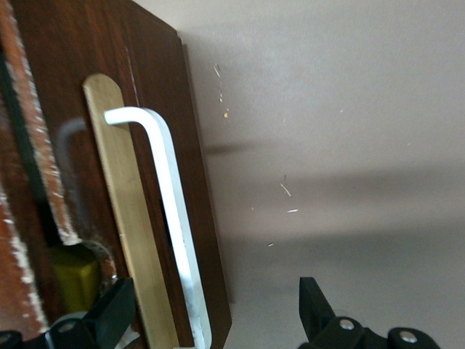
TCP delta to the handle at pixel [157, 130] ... Left 0.031 m, up 0.088 m and back 0.005 m
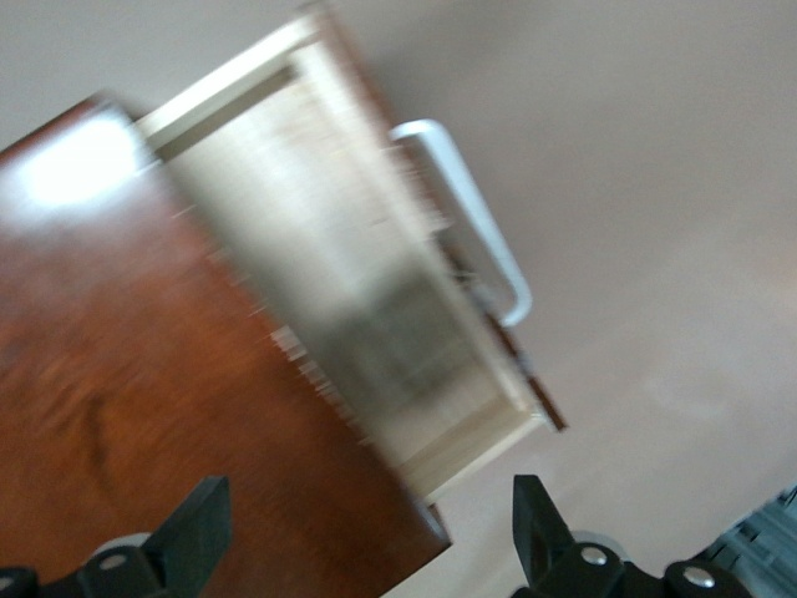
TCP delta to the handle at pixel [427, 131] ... Right 0.028 m, up 0.168 m and forward 0.190 m
